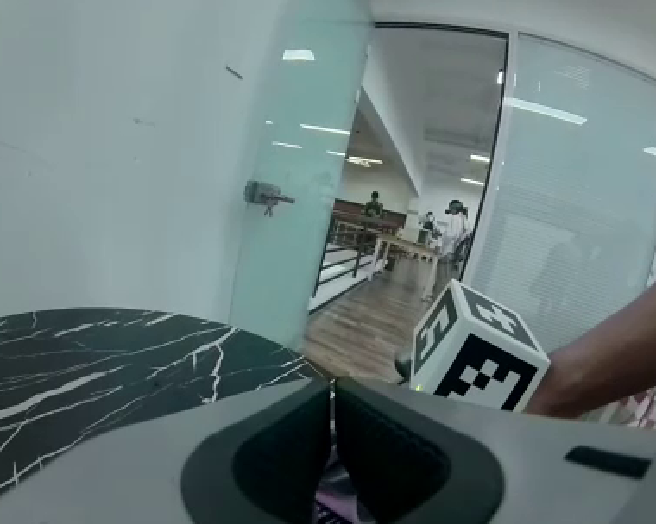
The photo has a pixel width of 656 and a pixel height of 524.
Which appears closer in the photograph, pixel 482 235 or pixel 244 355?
pixel 244 355

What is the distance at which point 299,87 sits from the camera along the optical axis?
3.396 feet

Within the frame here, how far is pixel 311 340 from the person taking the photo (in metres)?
2.345

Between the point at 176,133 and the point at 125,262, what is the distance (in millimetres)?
407

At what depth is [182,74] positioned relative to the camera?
59.7 centimetres

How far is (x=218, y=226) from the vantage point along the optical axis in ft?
3.021

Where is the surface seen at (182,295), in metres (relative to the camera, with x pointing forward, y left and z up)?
(0.851, 0.515, -0.121)

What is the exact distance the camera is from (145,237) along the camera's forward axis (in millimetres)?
676

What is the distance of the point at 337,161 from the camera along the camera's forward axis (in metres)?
1.529

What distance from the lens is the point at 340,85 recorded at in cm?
129.6

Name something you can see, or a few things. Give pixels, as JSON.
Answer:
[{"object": "frosted glass door", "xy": [290, 188]}]

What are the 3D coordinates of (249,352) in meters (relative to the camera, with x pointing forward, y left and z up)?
(0.474, 0.150, -0.174)

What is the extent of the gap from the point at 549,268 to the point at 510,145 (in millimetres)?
713

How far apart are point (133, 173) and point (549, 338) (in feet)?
6.639

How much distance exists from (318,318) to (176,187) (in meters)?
2.278

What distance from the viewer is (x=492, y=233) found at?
127.1 cm

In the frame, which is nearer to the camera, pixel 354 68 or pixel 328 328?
pixel 354 68

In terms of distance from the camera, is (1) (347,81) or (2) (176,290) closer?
(2) (176,290)
